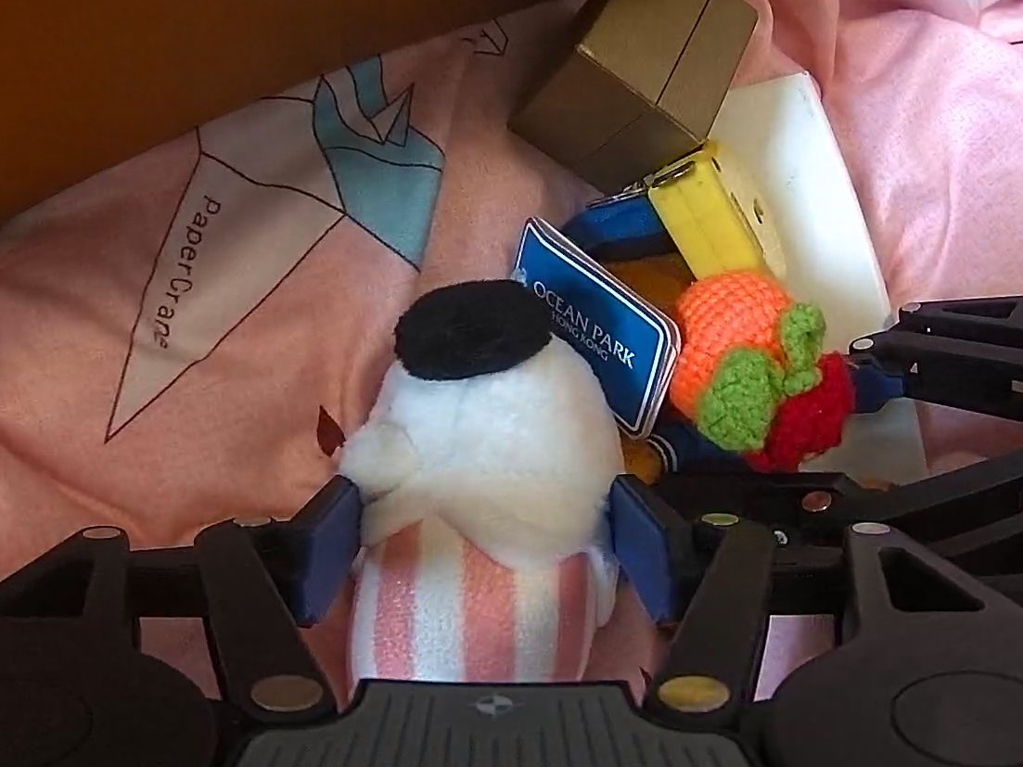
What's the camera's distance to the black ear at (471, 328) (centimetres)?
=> The distance from the camera to the black ear at (471, 328) is 14.2 centimetres.
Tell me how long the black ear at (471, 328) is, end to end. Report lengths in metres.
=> In the real world, the longest dimension of the black ear at (471, 328) is about 0.033 metres.
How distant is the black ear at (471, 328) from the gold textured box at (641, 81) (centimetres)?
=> The vector from the gold textured box at (641, 81) to the black ear at (471, 328) has a length of 8.4 centimetres.
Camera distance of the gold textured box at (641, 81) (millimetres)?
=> Along the camera's viewing axis, the gold textured box at (641, 81) is 171 millimetres out.
